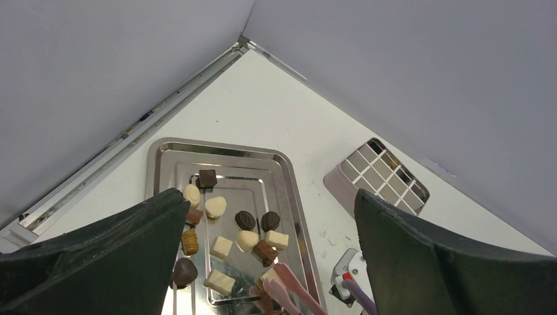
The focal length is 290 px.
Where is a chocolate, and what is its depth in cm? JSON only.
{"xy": [244, 219], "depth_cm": 44.5}
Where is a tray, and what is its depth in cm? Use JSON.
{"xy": [258, 188], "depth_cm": 50.5}
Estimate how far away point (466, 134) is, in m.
0.715
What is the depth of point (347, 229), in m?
0.541
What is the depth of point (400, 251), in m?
0.091
